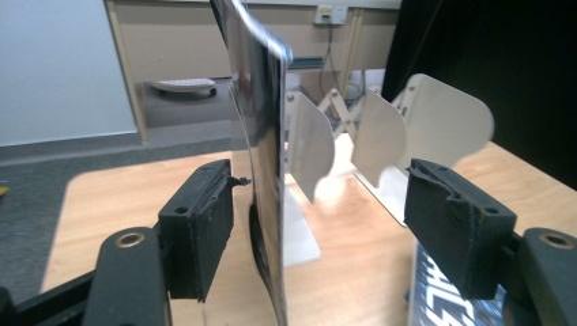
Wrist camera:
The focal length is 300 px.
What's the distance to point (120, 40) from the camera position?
1275 millimeters
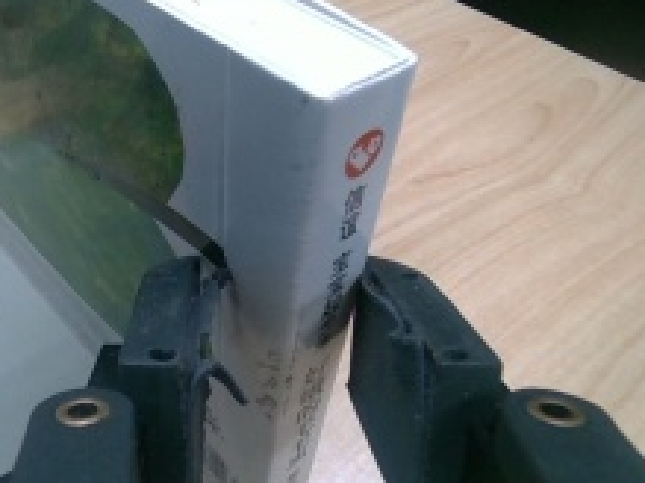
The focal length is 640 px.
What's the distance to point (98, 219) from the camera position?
134 millimeters
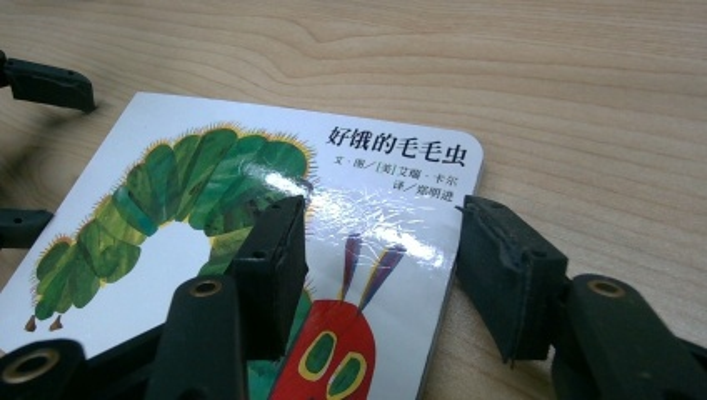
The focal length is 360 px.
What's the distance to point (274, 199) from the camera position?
128 millimeters
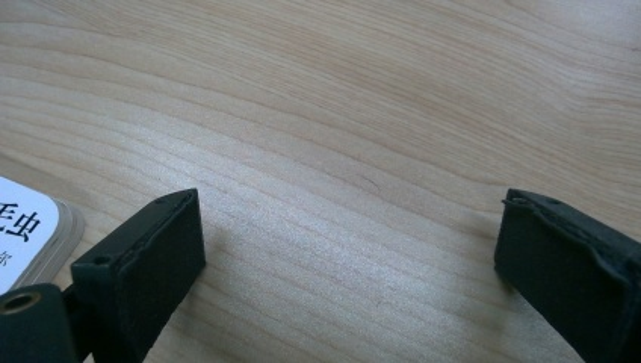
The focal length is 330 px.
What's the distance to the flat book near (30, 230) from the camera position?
92 millimeters
